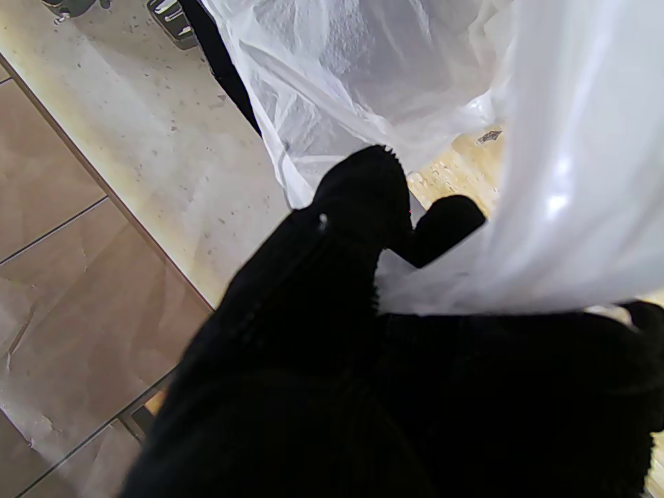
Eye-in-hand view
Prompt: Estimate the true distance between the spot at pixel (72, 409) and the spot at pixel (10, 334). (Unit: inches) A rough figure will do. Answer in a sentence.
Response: The direct distance between the spot at pixel (72, 409) and the spot at pixel (10, 334) works out to 4 inches.

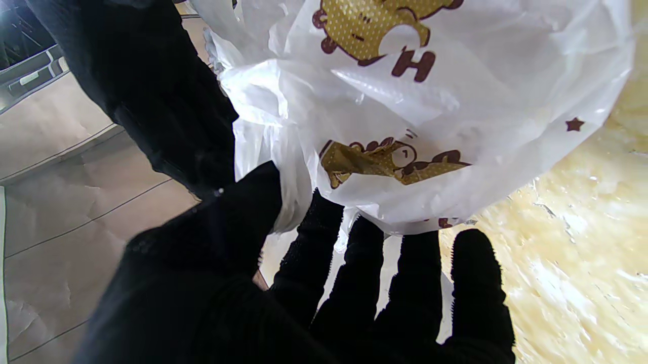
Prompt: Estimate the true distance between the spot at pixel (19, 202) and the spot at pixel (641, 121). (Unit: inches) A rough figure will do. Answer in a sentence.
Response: The direct distance between the spot at pixel (19, 202) and the spot at pixel (641, 121) works out to 42 inches.

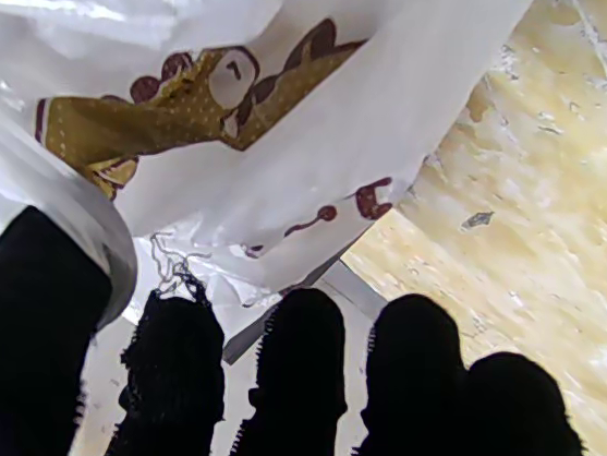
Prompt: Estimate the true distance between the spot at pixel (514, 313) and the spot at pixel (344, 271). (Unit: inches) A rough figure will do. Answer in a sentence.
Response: The direct distance between the spot at pixel (514, 313) and the spot at pixel (344, 271) works out to 9 inches.

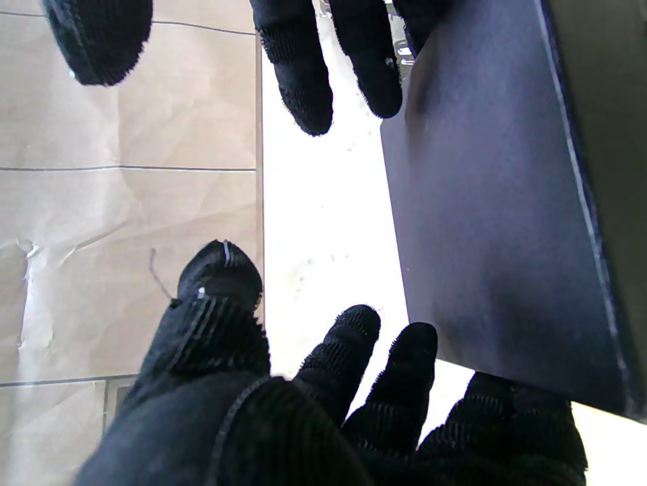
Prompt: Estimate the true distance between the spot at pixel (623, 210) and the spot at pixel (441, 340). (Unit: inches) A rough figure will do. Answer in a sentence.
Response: The direct distance between the spot at pixel (623, 210) and the spot at pixel (441, 340) works out to 4 inches.

